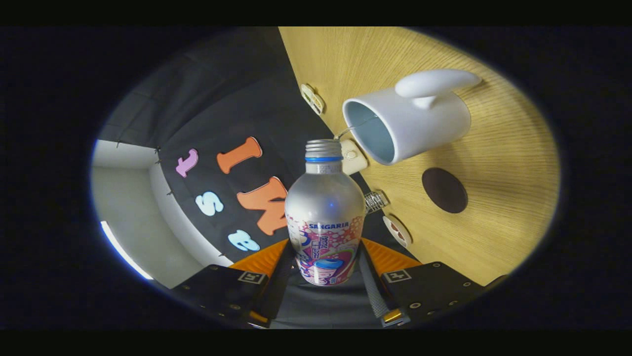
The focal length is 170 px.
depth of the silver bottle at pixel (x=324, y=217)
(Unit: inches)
4.1 in

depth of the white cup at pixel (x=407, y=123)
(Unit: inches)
3.3 in

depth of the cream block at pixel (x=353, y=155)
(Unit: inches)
16.5 in

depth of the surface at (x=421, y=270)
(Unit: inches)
2.7 in

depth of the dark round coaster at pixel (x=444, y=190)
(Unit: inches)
7.0 in

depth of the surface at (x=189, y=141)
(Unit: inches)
32.2 in

